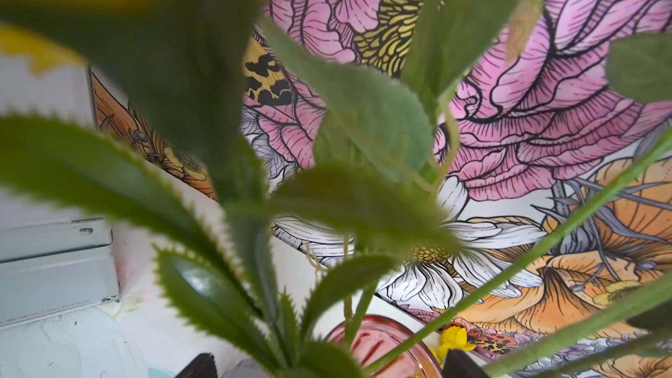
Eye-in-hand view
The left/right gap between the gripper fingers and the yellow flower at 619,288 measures 32.9 cm to the right.
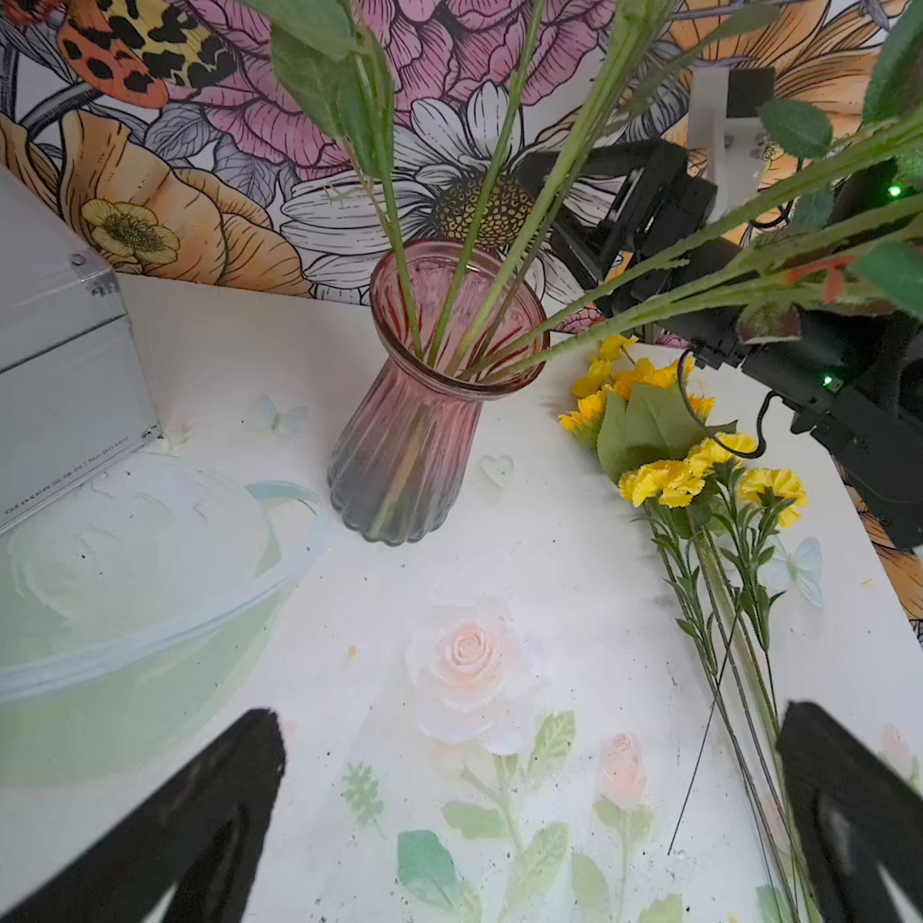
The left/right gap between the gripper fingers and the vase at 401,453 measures 8.5 cm to the left.
